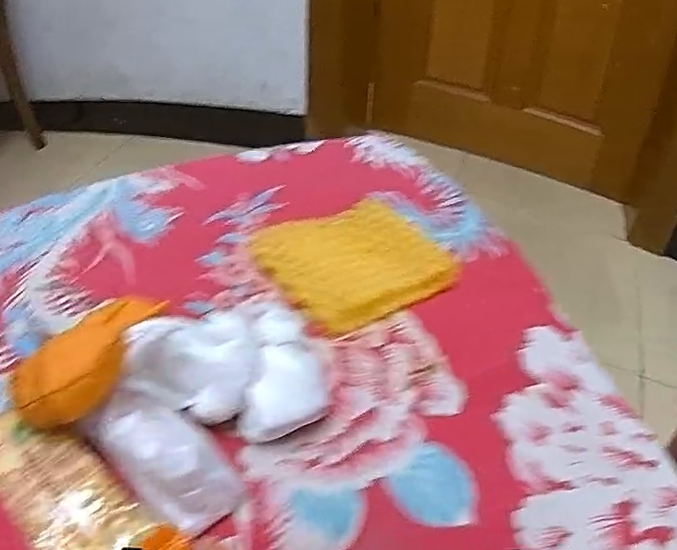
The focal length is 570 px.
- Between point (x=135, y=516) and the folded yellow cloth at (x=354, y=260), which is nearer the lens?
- That's point (x=135, y=516).
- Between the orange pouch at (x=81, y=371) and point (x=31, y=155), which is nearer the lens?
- That's the orange pouch at (x=81, y=371).
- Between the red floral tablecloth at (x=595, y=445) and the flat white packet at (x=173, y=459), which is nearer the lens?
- That's the flat white packet.
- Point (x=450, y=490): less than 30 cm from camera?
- yes
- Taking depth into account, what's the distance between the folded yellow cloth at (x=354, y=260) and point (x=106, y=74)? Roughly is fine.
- Somewhere around 160 cm.
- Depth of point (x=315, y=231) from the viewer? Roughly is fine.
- Roughly 31 cm from the viewpoint.
